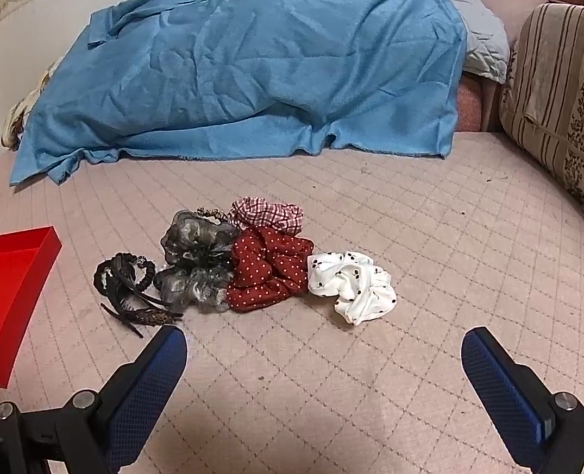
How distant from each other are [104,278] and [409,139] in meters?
0.531

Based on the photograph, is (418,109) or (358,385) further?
(418,109)

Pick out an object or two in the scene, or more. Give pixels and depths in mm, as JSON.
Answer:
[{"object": "white dotted scrunchie", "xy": [355, 286], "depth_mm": 277}, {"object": "checked scrunchie", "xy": [268, 213], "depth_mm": 333}]

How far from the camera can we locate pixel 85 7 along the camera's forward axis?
27.16 inches

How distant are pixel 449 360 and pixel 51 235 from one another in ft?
1.640

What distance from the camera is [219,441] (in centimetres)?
21.5

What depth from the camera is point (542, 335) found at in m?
0.248

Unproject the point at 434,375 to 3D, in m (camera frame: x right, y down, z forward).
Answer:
(0.116, 0.117, 0.243)

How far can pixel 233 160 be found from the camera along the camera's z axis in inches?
21.67

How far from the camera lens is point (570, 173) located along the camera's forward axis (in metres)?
0.413

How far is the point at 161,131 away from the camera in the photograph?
60.2cm

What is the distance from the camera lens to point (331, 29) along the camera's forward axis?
0.493 metres

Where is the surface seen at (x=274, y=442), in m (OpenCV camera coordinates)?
(-0.017, 0.152, 0.214)

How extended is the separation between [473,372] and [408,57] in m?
0.593

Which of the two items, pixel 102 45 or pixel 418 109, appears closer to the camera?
pixel 418 109

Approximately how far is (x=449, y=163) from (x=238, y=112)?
386 millimetres

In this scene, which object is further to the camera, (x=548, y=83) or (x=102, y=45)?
(x=102, y=45)

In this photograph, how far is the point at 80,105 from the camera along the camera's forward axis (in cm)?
56.1
